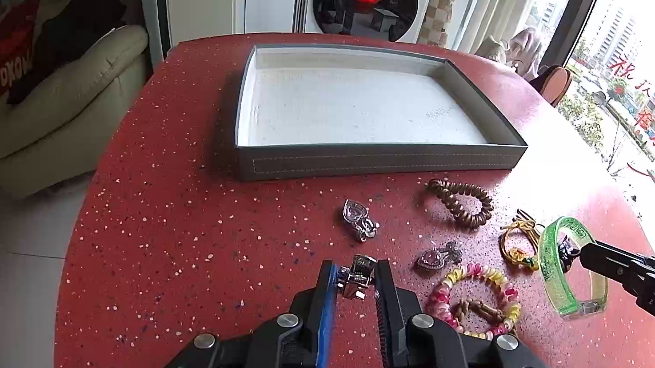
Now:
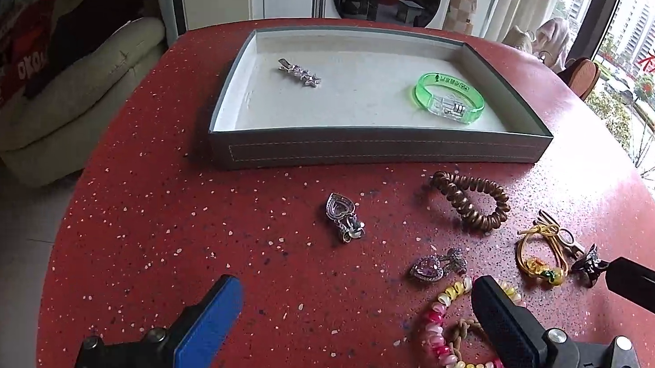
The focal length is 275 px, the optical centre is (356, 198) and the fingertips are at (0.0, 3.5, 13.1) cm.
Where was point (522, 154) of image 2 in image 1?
[501, 162]
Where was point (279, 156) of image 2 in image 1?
[297, 168]
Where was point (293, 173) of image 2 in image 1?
[308, 183]
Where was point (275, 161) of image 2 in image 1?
[293, 173]
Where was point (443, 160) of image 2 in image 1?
[434, 169]
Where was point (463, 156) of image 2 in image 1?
[450, 165]
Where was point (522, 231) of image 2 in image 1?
[504, 227]
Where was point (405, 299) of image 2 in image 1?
[415, 285]
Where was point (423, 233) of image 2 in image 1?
[423, 231]
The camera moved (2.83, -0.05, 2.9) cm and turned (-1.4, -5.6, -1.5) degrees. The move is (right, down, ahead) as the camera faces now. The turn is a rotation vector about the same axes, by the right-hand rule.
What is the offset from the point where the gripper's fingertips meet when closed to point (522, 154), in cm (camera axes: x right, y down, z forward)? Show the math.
Match in image 1: (501, 162)
Lens distortion: too large to triangulate
Estimated depth ≈ 21.8 cm
Right of the camera ≈ 15.3 cm
Down from the camera ≈ -4.0 cm
From the fingertips = (right, down, depth) − fingertips = (15.3, -4.0, 21.8) − (0.0, 3.5, 13.1) = (15.3, -7.5, 8.7) cm
Between the fingers? no
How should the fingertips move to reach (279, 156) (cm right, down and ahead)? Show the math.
Match in image 1: (297, 168)
Lens distortion: small
Without the rotation = (297, 168) rotated by (1.4, 5.6, 1.5) degrees = (325, 161)
Shift in x = 325 − 279 = 46 px
Pixels from centre = 325 − 356 = -31 px
Depth = (focal length × move right − pixels from centre × move ahead) ÷ shift = (275 × 2.83 − (-31) × 2.9) ÷ 46 = (778.25 − (-89.9)) ÷ 46 = 868.15 ÷ 46 = 18.9 cm
Right of the camera ≈ -5.5 cm
Down from the camera ≈ -3.0 cm
From the fingertips = (right, down, depth) − fingertips = (-5.5, -3.0, 18.9) − (0.0, 3.5, 13.1) = (-5.5, -6.5, 5.8) cm
Between the fingers? no
